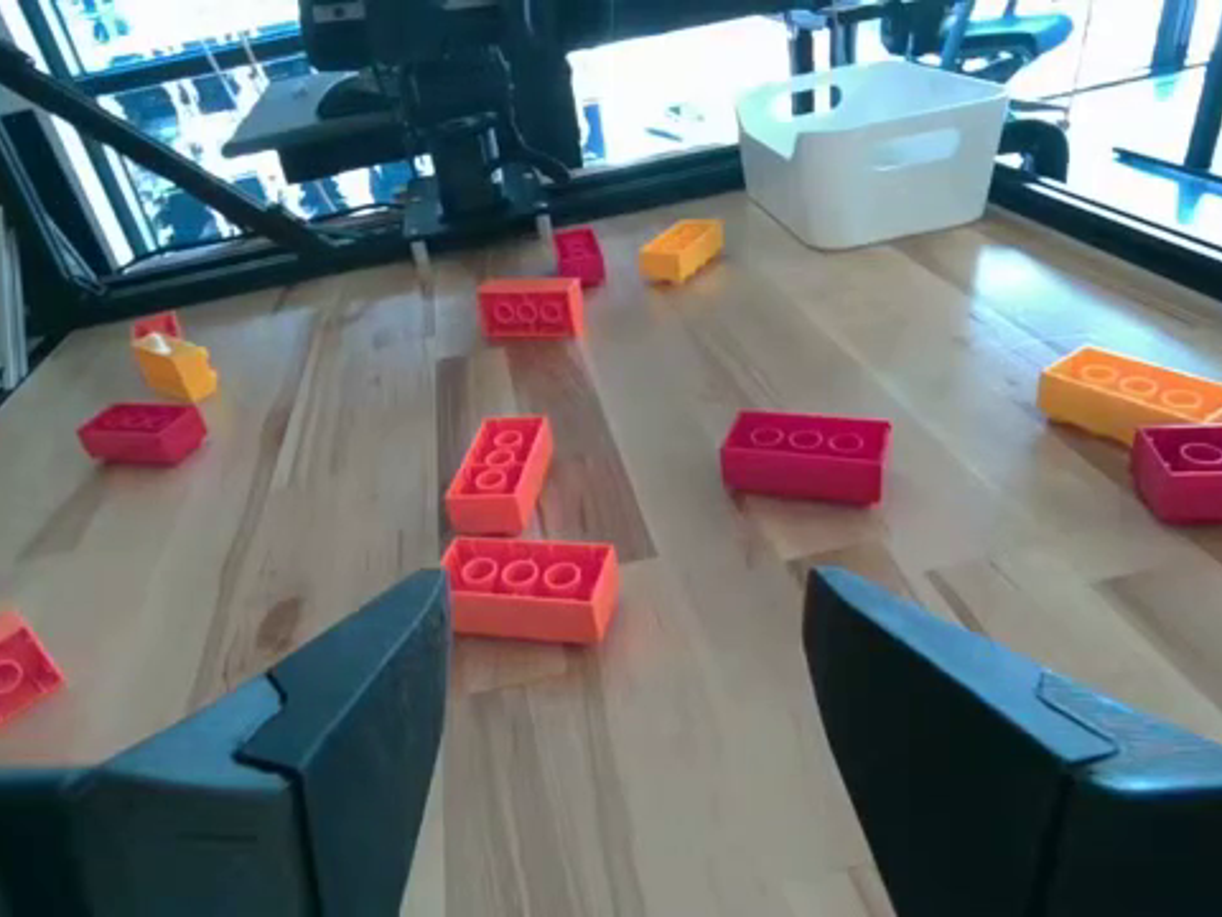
Passing an item from the spot of the red block at pixel [805, 457] to the spot of the orange block at pixel [1111, 393], which image direction does it move: left or right?
(A) left (B) right
B
If the red block at pixel [805, 457] were shoved sideways into the orange block at pixel [1111, 393], which side of the red block at pixel [805, 457] would take the hit, left or right, as the camera sees it?
(A) right (B) left
A
